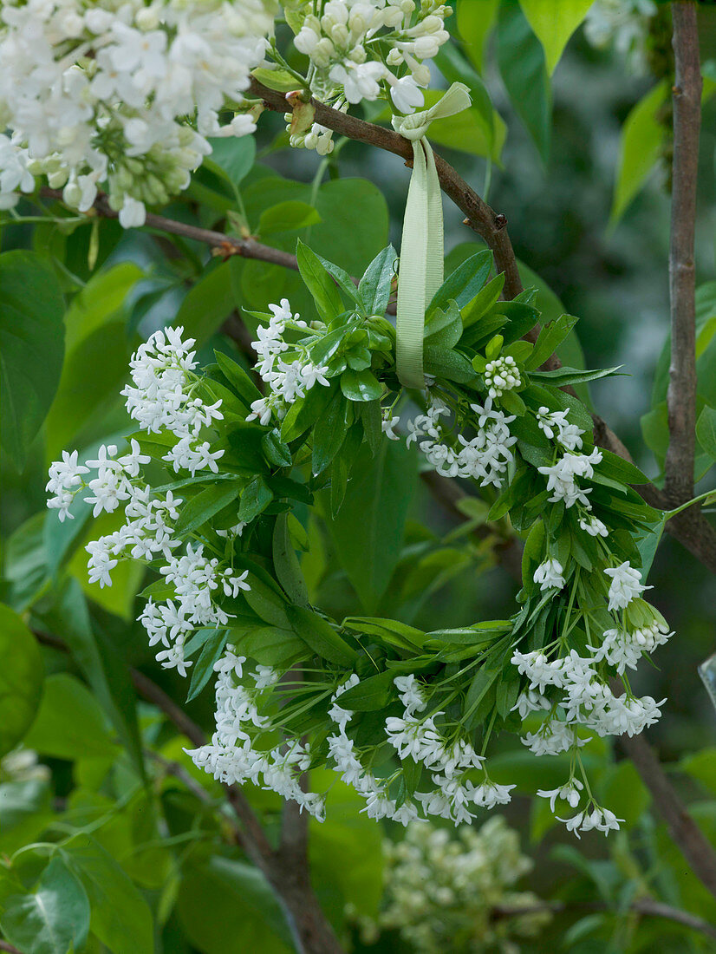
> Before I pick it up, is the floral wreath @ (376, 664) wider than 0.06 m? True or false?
true
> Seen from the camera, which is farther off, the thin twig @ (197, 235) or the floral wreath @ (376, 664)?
the thin twig
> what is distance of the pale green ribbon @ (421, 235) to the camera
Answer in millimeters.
approximately 266 mm
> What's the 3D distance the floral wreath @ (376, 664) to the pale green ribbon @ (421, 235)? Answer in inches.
approximately 3.5 in
